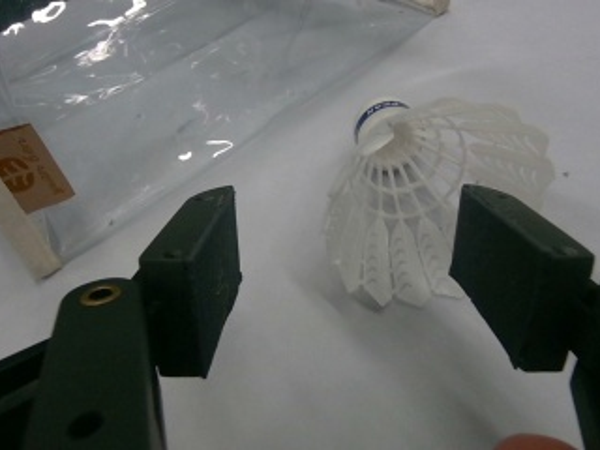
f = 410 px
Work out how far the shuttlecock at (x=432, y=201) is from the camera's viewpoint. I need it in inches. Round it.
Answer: about 6 inches
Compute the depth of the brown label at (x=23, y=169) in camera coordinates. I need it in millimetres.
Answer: about 141 millimetres
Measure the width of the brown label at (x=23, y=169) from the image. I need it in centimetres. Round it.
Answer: about 2 centimetres
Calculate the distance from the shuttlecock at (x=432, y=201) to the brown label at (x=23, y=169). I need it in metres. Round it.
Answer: about 0.15 metres
